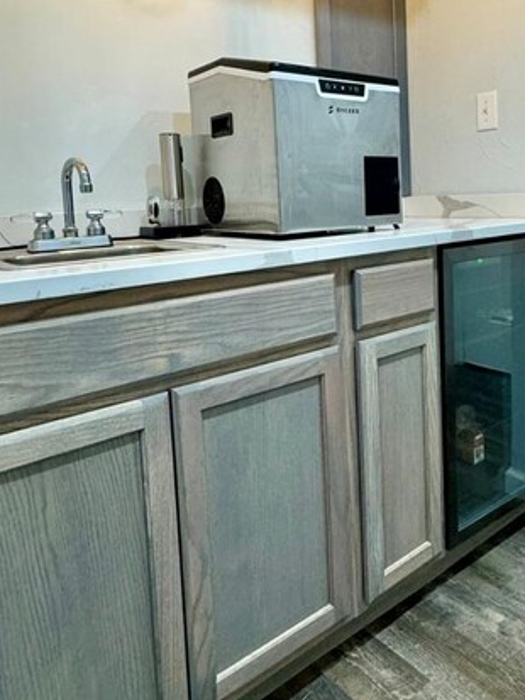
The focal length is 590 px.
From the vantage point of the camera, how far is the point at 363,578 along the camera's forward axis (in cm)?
133

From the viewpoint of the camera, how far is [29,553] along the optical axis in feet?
3.11

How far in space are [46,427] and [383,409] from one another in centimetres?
67

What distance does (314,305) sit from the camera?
113 centimetres

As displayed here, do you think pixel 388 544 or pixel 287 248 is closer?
pixel 287 248

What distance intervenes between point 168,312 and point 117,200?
73cm

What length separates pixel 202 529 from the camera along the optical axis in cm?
108

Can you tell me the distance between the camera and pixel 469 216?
176 centimetres

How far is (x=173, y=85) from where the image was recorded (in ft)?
5.19

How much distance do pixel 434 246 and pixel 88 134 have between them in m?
0.90

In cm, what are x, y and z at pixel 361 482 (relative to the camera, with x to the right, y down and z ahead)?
(22, 26, 128)

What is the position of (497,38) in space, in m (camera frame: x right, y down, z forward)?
(0.71, -0.95, 1.59)

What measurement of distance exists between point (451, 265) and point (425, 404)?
0.33 meters

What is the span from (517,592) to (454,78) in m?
1.50

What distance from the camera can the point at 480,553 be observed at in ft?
5.42

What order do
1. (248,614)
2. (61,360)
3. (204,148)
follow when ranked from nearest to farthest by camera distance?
1. (61,360)
2. (248,614)
3. (204,148)

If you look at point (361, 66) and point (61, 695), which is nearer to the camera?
point (61, 695)

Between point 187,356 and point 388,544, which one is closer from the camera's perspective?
point 187,356

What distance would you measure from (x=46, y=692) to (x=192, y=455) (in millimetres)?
358

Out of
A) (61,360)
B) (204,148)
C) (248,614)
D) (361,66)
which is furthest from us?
(361,66)

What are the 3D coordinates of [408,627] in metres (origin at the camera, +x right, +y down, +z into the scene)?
(0.35, 0.61, 1.45)

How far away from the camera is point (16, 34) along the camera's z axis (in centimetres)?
138

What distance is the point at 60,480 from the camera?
950 mm
